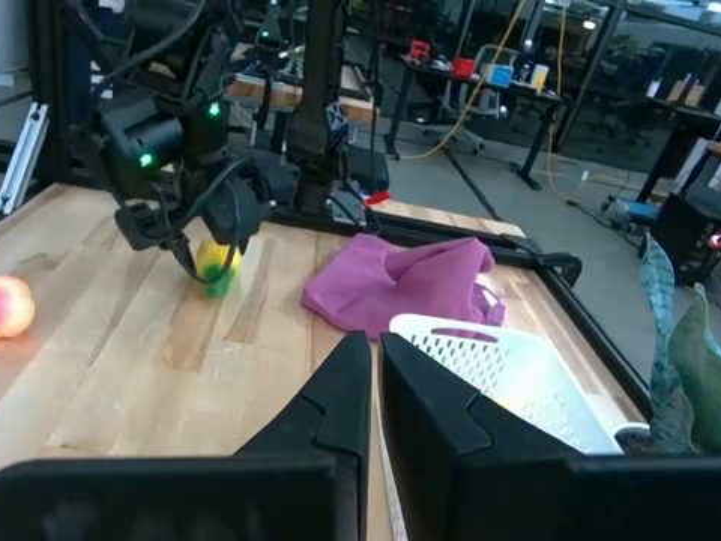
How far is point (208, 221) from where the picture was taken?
457mm

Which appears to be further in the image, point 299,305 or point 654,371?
point 299,305

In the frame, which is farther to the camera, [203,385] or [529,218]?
[529,218]

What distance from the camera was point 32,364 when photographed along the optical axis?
404 mm

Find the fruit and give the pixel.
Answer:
(217, 266)

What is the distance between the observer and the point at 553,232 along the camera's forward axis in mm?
3317

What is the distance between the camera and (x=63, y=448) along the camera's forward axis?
35.1 centimetres

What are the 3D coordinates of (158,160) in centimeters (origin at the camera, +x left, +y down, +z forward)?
(17.2, -9.4, 40.4)

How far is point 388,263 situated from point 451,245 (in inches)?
3.58

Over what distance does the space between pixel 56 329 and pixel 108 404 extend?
0.355 ft

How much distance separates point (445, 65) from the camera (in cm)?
364.0

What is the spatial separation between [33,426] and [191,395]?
120 millimetres

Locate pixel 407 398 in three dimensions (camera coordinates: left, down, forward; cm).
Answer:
(-0.8, 2.1, 7.9)

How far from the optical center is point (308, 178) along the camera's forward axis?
0.722m

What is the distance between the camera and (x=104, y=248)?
57.2cm

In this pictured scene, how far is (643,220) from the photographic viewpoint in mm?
3718

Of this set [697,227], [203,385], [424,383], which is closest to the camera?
[424,383]

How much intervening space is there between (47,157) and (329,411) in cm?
74.4
